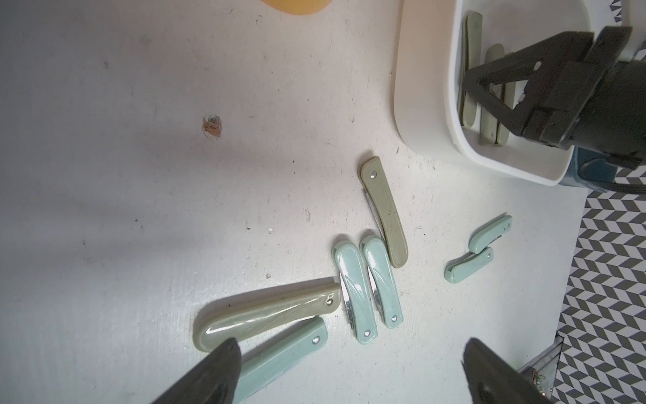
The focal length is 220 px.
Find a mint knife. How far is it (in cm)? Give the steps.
Position in the image: (280, 353)
Opposite edges: (269, 347), (285, 372)
Span in the image = sqrt((285 - 269)^2 + (372 - 347)^2) = 30 px
Real span ≈ 2.4 cm
Distance from the camera = focal length * real span / span in the image = 220 * 2.4 / 30 = 17.6 cm
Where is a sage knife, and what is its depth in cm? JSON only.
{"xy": [265, 314], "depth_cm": 15.6}
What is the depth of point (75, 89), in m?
0.104
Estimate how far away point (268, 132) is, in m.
0.150
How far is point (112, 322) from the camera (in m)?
0.122
